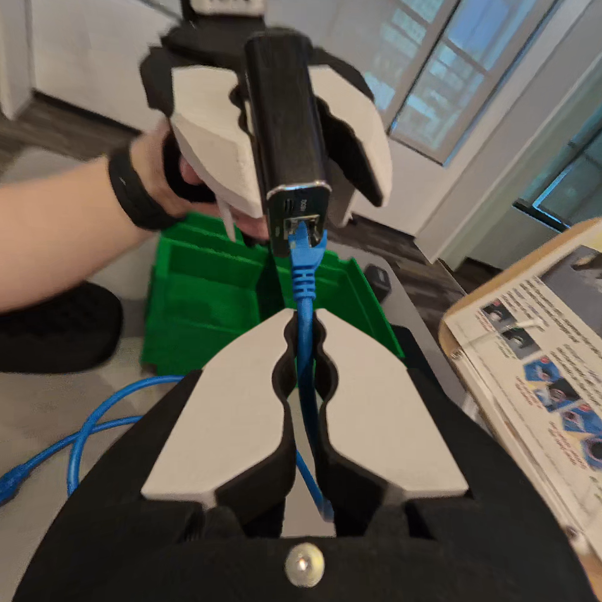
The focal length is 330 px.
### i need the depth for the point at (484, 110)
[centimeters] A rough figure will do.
about 299 centimetres

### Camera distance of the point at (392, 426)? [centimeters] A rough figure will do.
about 7 centimetres

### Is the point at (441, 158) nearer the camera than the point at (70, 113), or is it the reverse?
the point at (70, 113)

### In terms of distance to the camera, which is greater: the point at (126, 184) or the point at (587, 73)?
the point at (587, 73)

